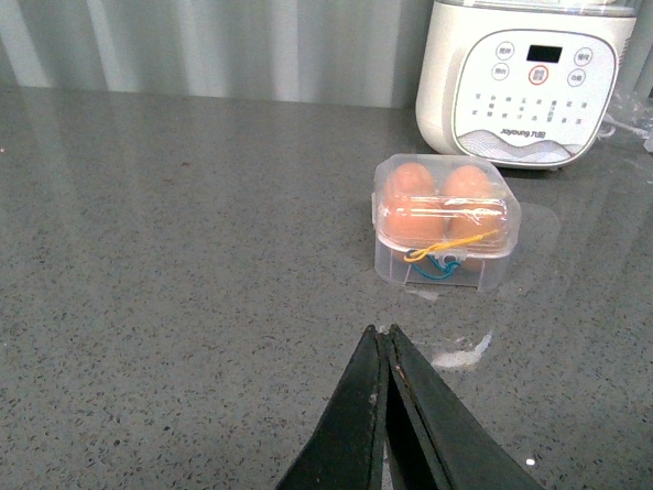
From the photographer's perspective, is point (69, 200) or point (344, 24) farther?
point (344, 24)

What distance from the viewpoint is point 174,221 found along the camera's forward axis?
382 millimetres

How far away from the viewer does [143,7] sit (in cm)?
68.0

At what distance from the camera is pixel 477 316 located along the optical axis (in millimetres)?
288

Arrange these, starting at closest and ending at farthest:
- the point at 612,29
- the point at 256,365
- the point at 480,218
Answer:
the point at 256,365 → the point at 480,218 → the point at 612,29

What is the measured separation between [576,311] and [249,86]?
61.1cm

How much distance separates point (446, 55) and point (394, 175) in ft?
0.667

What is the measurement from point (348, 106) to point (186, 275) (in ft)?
1.649

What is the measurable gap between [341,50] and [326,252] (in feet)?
1.525

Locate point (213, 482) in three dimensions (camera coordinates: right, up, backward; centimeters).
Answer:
(-4.9, -10.4, -19.0)

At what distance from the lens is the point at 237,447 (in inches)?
8.04

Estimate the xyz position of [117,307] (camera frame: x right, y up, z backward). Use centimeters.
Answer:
(-13.5, -4.0, -28.5)

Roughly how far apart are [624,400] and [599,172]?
1.217 ft

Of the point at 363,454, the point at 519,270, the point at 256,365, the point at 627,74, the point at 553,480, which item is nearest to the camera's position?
the point at 363,454

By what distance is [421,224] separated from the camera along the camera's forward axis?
290 millimetres

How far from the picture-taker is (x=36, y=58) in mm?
734

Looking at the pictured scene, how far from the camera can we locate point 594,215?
0.422 meters

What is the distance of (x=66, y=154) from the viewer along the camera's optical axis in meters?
0.505

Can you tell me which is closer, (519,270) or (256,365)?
(256,365)

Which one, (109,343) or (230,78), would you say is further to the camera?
(230,78)

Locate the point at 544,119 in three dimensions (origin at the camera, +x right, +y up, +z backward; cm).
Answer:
(22.2, 12.8, -44.0)

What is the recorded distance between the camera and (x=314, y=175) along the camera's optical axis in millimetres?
474

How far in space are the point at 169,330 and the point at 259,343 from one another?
56 mm
